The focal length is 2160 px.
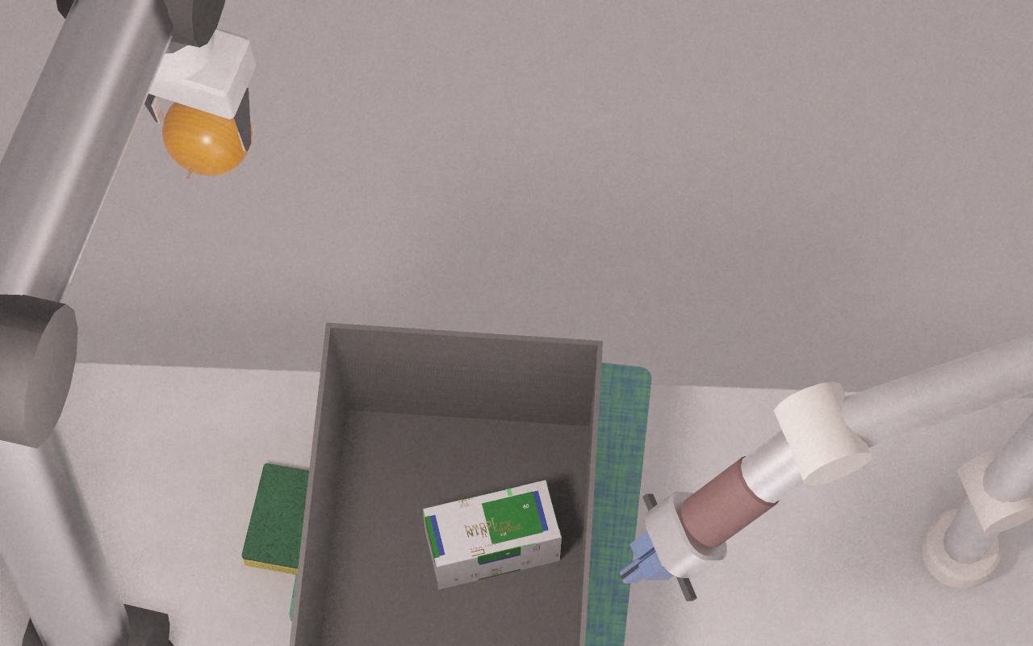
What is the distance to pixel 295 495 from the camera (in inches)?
85.02

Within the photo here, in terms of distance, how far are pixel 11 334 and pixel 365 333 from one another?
643mm

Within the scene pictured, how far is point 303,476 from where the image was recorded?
7.110 feet

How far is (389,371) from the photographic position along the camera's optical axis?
2.12 m

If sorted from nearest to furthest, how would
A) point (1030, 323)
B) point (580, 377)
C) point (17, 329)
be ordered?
1. point (17, 329)
2. point (580, 377)
3. point (1030, 323)

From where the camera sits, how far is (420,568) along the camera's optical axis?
84.95 inches

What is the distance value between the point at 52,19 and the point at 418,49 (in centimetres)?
54.4

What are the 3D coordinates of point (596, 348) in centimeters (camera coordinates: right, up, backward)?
(7.5, -2.4, -202.5)

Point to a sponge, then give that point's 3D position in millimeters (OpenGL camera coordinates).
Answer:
[277, 520], at (-238, -196, -2149)

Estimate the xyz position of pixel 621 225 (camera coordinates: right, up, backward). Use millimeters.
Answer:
(148, 138, -3069)

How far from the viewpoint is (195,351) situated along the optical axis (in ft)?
9.81

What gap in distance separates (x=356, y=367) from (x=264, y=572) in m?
0.23

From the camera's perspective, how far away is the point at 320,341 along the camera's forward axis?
3.00 meters

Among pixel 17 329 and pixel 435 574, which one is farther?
pixel 435 574

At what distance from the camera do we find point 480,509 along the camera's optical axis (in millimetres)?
2099

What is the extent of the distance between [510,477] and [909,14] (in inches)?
52.10

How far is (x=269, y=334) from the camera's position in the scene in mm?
3002

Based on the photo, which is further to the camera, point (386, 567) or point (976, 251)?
point (976, 251)
